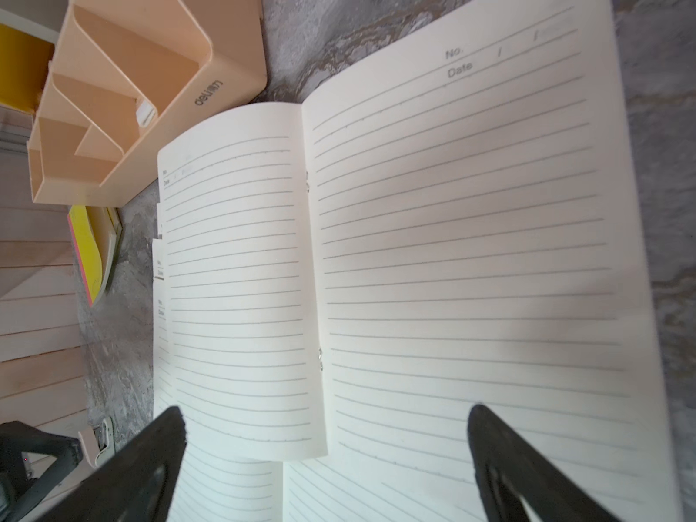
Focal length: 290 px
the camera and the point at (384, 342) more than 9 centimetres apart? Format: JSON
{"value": true}

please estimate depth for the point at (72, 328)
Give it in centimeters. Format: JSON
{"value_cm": 64.6}

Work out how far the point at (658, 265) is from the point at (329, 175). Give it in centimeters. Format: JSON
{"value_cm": 14.8}

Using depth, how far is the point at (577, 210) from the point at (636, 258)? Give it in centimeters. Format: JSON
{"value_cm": 2.3}

